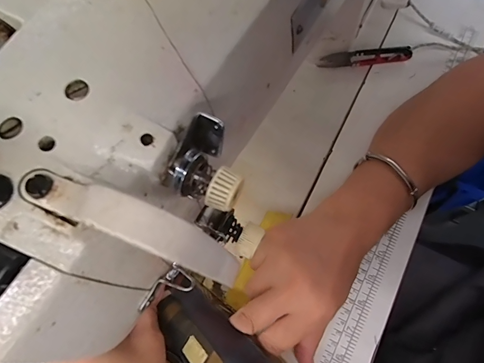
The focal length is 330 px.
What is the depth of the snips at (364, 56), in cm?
37.6
